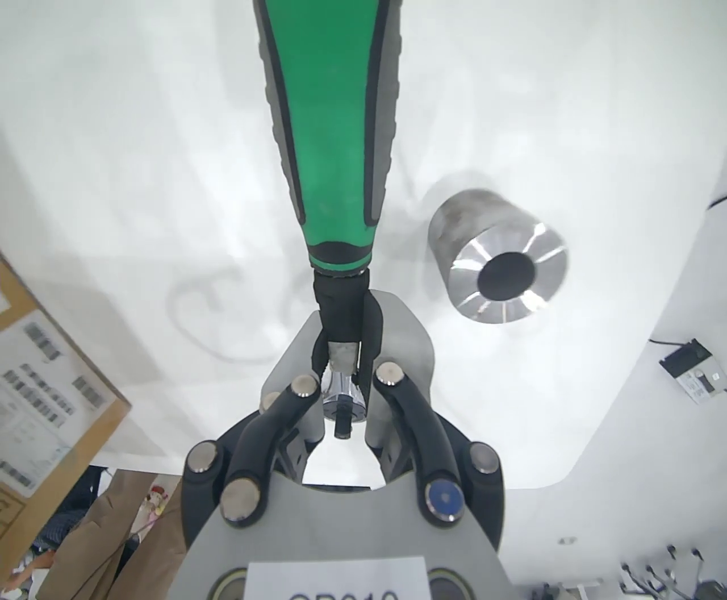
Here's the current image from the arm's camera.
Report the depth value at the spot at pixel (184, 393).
229 mm
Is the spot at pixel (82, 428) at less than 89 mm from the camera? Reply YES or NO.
NO
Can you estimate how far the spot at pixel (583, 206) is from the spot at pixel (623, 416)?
1374 mm
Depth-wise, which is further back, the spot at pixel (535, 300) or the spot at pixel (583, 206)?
the spot at pixel (583, 206)
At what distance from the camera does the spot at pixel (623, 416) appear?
977 mm
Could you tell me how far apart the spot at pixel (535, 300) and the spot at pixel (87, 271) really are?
245 mm
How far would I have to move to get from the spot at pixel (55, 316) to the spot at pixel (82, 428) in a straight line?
89 mm
